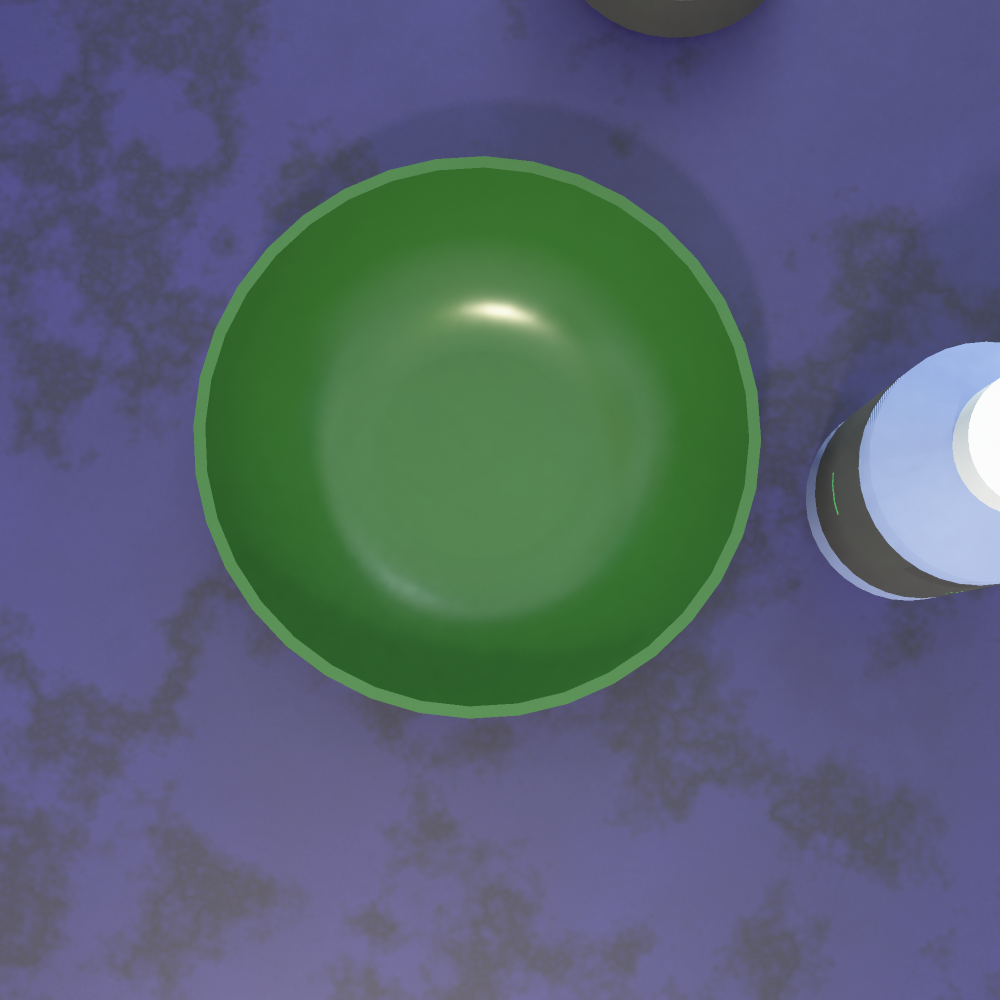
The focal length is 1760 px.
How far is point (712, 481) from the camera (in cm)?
46.1
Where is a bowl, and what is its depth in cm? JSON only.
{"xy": [477, 437], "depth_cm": 48.7}
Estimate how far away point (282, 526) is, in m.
0.469
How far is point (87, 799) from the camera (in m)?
0.481
